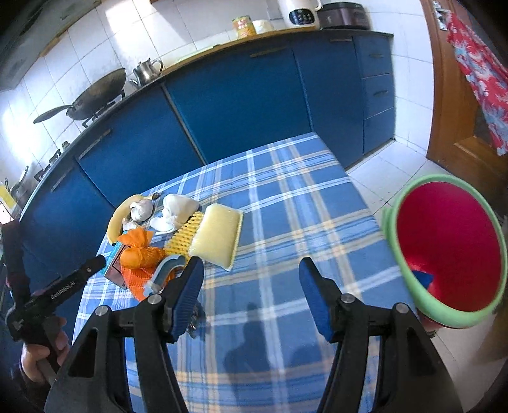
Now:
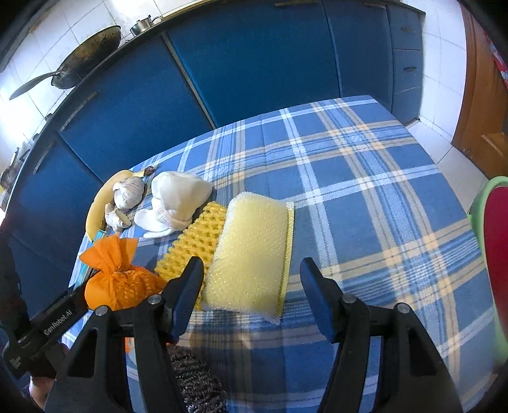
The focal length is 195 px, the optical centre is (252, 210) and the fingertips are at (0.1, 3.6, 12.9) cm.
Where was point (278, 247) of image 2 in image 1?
[230, 230]
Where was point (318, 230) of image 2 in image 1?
[255, 223]
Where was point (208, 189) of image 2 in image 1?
[196, 205]
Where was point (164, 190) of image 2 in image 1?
[171, 204]
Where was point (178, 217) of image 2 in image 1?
[178, 220]
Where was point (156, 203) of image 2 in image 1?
[165, 212]
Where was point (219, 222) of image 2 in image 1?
[200, 222]
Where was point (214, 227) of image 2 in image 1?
[198, 224]
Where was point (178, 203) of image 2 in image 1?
[179, 212]
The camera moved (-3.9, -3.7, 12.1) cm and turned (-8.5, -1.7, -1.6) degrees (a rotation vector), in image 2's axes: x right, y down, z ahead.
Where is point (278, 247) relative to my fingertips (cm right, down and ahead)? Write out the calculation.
Same point in image 1: (230, 230)
Lens distortion: small
Without the rotation = (230, 230) rotated by (8.5, 1.7, 1.6) degrees = (236, 200)
Shift in y = 200 - 247 = -47 px
Pixels from centre = 200 - 210 = -10 px
Depth = (focal length × move down - pixels from centre × move ahead) / shift = (195 × (-3.7) - (-10) × 12.1) / (-47) = (-721.5 - (-121)) / (-47) = -600.5 / (-47) = 12.8 cm
Right of the camera = (x - centre x) × depth / focal length = (278 - 252) × 12.8 / 195 = 1.7 cm
Down from the camera = (y - centre y) × depth / focal length = (247 - 210) × 12.8 / 195 = 2.4 cm
Offset = (right, down, depth) - fingertips = (1.7, 2.4, 12.8) - (0.1, 3.6, 12.9) = (1.6, -1.2, -0.1) cm
Would the fingertips close on that exact spot? maybe
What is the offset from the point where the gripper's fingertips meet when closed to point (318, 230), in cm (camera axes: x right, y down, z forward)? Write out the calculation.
Same point in image 1: (255, 223)
Lens distortion: small
Without the rotation = (255, 223) rotated by (8.5, 1.7, 1.6) degrees = (261, 194)
Shift in x = 261 - 318 = -57 px
Pixels from centre = 261 - 252 = 9 px
Depth = (focal length × move right - pixels from centre × move ahead) / shift = (195 × (-3.9) - 9 × 12.1) / (-57) = (-760.5 - 108.9) / (-57) = -869.4 / (-57) = 15.3 cm
Right of the camera ≈ 5.3 cm
Down from the camera ≈ 1.7 cm
Offset = (right, down, depth) - fingertips = (5.3, 1.7, 15.3) - (0.1, 3.6, 12.9) = (5.2, -1.9, 2.4) cm
Would the fingertips close on that exact spot? no
